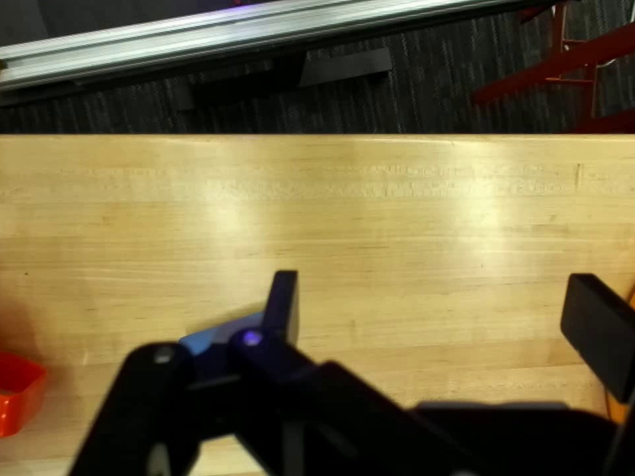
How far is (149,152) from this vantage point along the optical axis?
0.396 metres

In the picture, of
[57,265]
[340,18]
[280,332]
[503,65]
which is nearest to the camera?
[280,332]

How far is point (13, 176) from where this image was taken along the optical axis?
0.390 m

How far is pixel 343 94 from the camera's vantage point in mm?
1252

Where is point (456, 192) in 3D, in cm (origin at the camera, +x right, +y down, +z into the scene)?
(12.1, -3.9, 41.5)

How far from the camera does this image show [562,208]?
42.2 cm

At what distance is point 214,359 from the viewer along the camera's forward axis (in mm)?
115

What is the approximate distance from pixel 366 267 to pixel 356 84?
0.941m

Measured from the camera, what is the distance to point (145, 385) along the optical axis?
3.88 inches

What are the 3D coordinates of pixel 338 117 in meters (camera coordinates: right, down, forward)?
(0.057, -0.313, 1.257)

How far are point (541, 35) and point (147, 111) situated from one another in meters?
1.050

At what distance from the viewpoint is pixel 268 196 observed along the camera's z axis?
1.327 feet

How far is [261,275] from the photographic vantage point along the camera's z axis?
1.343ft

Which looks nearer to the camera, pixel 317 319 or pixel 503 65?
pixel 317 319

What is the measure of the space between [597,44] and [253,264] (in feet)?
2.471

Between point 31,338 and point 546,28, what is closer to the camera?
point 31,338

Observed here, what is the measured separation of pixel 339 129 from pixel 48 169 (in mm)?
936

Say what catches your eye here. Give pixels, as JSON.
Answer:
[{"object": "blue cylinder toy", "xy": [202, 338]}]
